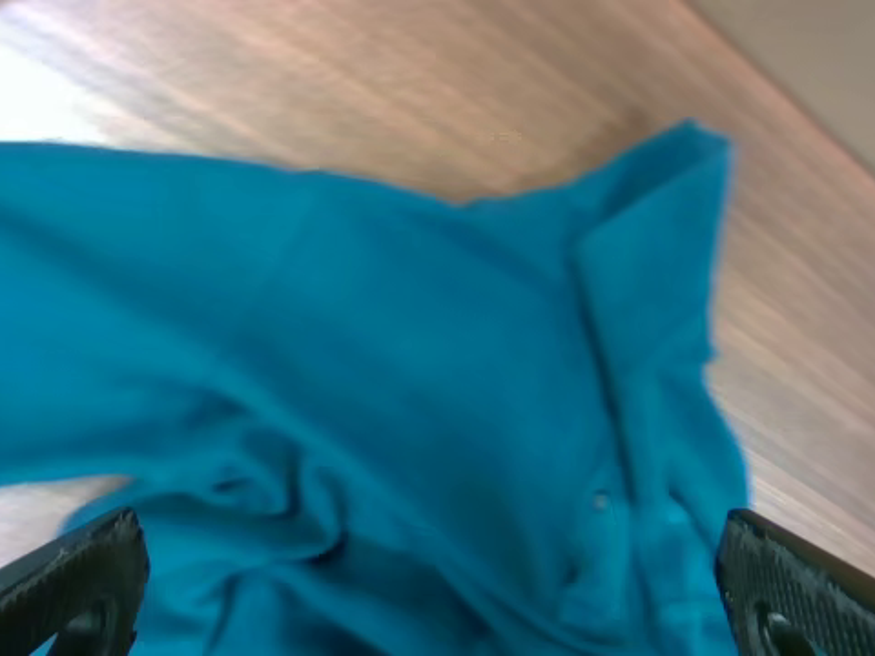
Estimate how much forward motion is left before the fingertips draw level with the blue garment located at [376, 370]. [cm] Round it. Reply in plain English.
Measured along the approach axis, the fingertips are short of the blue garment by 17 cm.

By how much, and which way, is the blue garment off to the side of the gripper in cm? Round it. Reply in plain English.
I need to move sideways to line up with the blue garment, and the move is 3 cm left.

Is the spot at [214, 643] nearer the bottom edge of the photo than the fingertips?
Yes.

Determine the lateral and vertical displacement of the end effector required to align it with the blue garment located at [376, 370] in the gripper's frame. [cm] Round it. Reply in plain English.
The sideways and vertical offset from the gripper's axis to the blue garment located at [376, 370] is 3 cm left and 6 cm down.

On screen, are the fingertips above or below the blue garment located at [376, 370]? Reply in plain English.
The fingertips appear below the blue garment located at [376, 370] in the photo.

